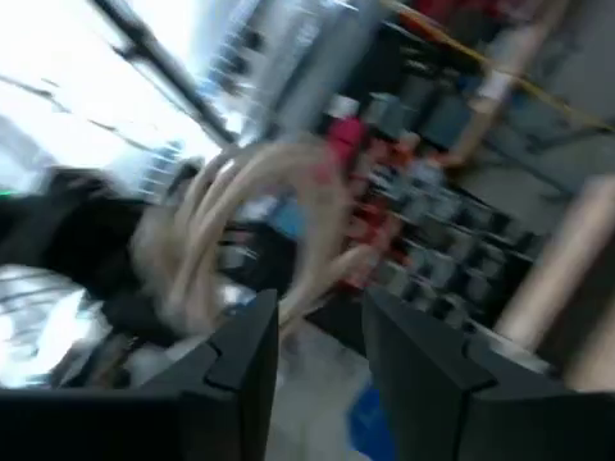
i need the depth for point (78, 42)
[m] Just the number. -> 2.555
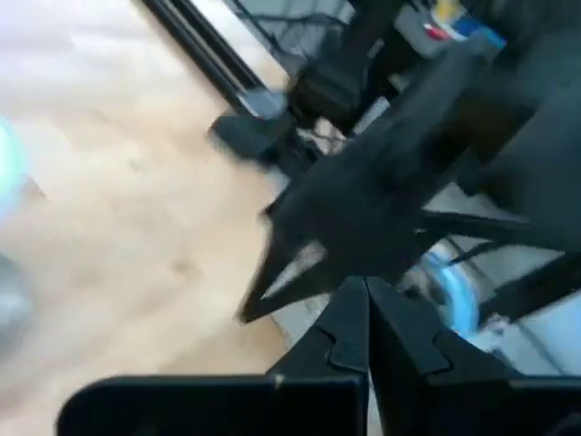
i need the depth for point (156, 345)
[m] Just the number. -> 0.347
